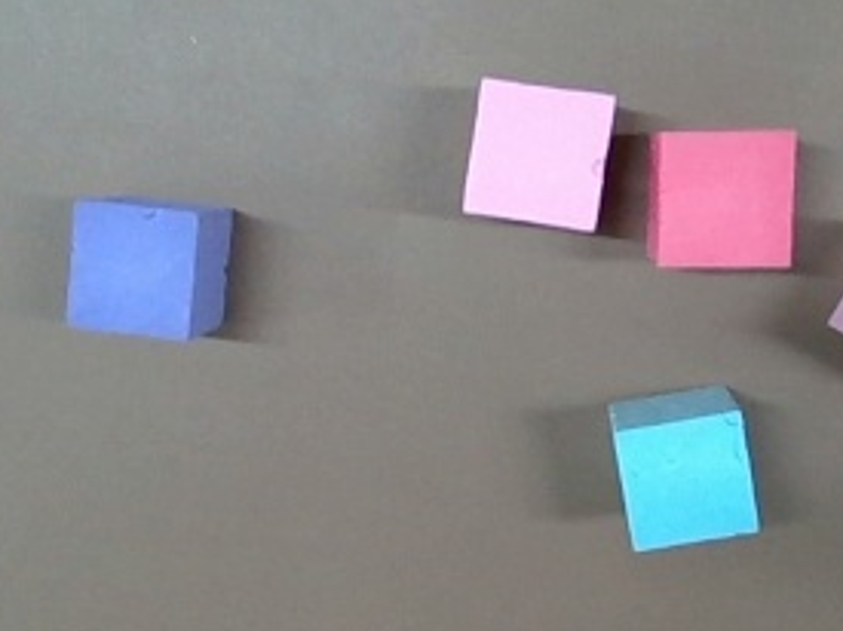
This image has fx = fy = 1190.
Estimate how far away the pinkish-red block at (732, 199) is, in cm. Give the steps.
Actual size ≈ 6.4 cm
Opposite edges: (651, 199), (795, 199)
Apparent size = 795 - 651 = 144 px
Depth = focal length × actual size / apparent size = 1190 × 6.4 / 144 = 52.9 cm
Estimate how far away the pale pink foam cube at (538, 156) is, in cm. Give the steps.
Actual size ≈ 5.9 cm
Opposite edges: (529, 220), (548, 87)
Apparent size = √((548 - 529)² + (220 - 87)²) = 134 px
Depth = focal length × actual size / apparent size = 1190 × 5.9 / 134 = 52.4 cm
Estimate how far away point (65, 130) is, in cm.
59.2
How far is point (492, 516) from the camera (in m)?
0.619
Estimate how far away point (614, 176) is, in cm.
58.6
